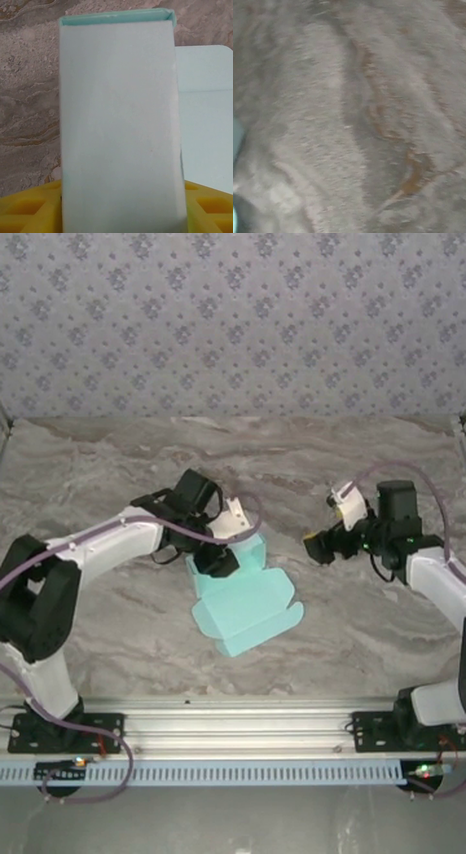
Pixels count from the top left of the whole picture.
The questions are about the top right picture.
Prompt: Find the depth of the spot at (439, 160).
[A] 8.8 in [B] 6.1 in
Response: [A] 8.8 in

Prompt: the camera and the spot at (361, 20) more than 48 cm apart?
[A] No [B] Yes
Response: [A] No

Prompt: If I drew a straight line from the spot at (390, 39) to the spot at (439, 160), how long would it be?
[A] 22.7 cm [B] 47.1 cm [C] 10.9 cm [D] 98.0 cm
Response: [C] 10.9 cm

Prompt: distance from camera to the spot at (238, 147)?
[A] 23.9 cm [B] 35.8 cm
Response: [A] 23.9 cm

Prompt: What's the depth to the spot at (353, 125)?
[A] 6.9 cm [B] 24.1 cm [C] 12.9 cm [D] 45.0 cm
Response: [B] 24.1 cm

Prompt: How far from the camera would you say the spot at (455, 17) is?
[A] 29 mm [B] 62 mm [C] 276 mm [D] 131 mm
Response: [C] 276 mm

